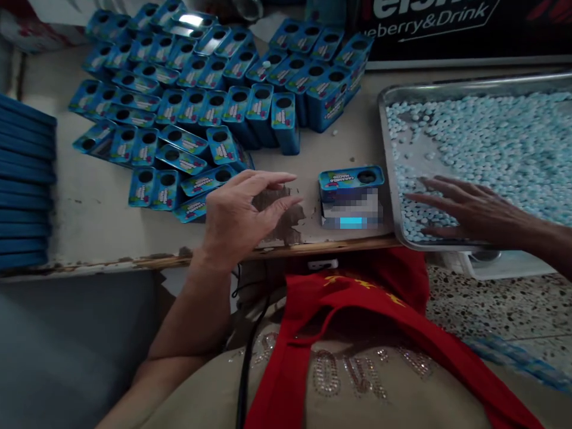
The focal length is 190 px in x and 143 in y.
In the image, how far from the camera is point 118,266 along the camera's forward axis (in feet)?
1.302

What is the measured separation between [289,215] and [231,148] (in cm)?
16.9

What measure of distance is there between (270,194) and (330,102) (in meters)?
0.223

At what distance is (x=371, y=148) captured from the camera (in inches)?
14.14

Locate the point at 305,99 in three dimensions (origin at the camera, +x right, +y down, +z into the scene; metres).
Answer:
(0.032, -0.243, 0.307)

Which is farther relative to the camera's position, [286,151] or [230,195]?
[286,151]

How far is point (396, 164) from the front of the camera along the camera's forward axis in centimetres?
33.1

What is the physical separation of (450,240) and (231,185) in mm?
350

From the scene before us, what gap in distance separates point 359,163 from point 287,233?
22.3cm

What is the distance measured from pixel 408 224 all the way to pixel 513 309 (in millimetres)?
1292

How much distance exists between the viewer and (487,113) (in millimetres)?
322

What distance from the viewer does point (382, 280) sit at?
36.6 centimetres

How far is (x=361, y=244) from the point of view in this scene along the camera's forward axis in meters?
0.322

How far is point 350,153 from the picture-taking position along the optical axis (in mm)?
357

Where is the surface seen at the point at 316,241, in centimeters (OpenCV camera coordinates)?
(5.7, 6.5, 34.0)

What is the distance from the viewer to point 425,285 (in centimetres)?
37.3

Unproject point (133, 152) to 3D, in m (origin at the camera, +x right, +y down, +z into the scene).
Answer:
(-0.233, -0.127, 0.324)

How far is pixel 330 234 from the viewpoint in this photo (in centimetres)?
33.7

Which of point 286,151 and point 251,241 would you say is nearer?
point 251,241

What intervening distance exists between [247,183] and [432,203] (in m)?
0.269
